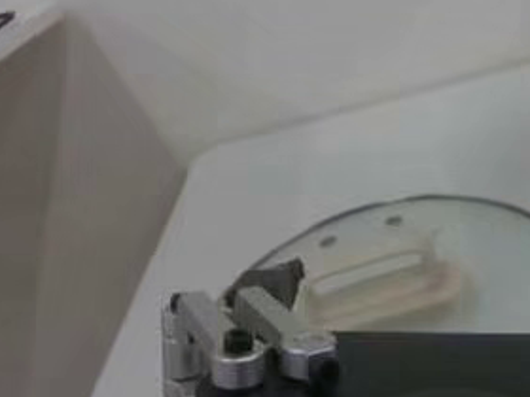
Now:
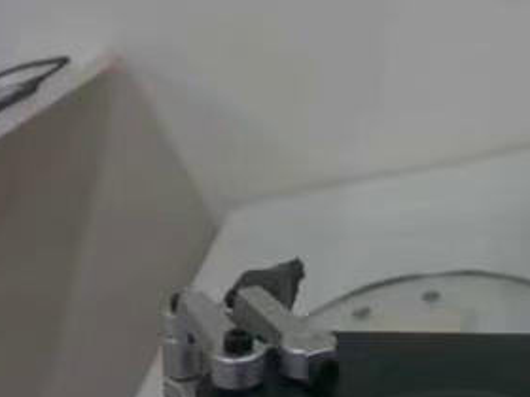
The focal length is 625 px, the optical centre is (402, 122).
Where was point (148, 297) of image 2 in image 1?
[121, 238]
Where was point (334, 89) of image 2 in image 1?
[288, 29]
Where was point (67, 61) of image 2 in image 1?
[12, 16]
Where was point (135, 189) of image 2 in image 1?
[98, 142]
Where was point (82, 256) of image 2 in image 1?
[52, 210]
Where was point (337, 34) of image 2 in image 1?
out of view
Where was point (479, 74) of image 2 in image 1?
[432, 5]
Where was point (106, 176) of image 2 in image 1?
[68, 130]
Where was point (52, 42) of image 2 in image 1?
out of view
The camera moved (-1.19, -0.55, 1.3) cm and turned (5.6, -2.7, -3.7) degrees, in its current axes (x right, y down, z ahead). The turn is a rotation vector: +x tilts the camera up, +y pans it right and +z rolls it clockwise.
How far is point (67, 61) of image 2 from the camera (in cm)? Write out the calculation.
In image 1: (12, 16)
Lens distortion: small
With the camera's turn undone = (12, 16) rotated by (-5.6, 2.7, 3.7) degrees = (62, 57)
Disparity in x = 62 - 67 = -5 px, too small to triangulate
Estimated depth ≈ 59.5 cm
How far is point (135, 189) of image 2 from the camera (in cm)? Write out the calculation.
In image 1: (98, 142)
Lens distortion: small
With the camera's turn undone = (98, 142) rotated by (-5.6, 2.7, 3.7) degrees = (129, 184)
Disparity in x = 129 - 135 = -6 px, too small to triangulate
Estimated depth ≈ 71.5 cm
